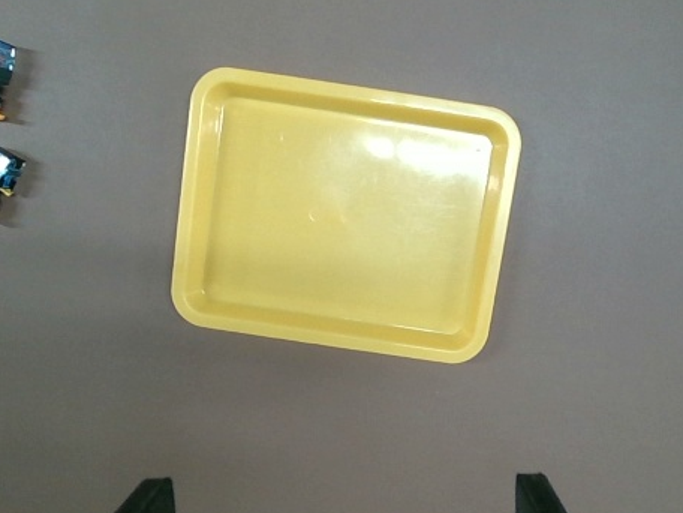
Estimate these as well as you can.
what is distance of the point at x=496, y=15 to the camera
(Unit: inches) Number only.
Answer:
22.9
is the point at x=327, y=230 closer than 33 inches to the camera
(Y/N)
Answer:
Y
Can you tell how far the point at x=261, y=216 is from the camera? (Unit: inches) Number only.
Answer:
24.6
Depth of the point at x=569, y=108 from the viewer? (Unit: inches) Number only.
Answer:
23.0
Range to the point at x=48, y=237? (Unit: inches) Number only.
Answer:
25.6
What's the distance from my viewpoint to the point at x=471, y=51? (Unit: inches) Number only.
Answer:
23.2
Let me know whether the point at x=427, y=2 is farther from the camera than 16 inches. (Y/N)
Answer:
Y
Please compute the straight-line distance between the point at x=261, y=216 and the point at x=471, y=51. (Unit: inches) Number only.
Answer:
10.9
